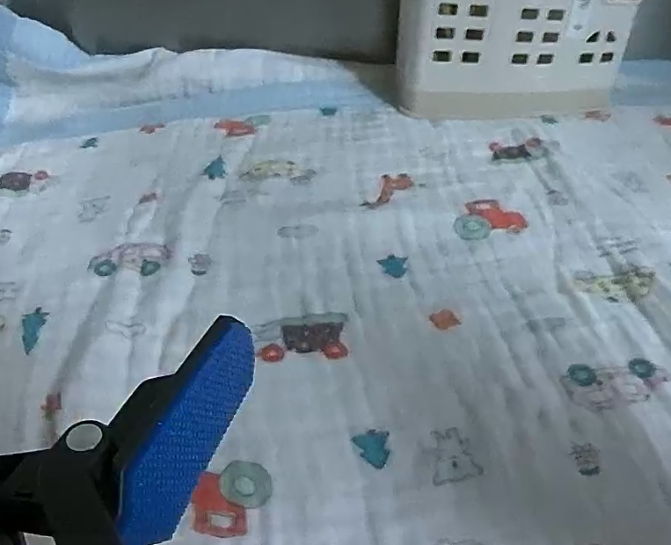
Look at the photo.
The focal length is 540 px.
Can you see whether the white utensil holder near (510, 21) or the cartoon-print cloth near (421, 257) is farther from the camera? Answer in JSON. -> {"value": "white utensil holder"}
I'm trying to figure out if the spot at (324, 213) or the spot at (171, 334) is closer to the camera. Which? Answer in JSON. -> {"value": "spot at (171, 334)"}
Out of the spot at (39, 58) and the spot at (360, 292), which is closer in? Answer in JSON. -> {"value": "spot at (360, 292)"}
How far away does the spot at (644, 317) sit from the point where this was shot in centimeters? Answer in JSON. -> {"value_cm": 25.4}
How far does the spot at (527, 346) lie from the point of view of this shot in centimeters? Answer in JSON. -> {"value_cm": 25.0}
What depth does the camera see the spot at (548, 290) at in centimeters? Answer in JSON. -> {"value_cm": 27.3}
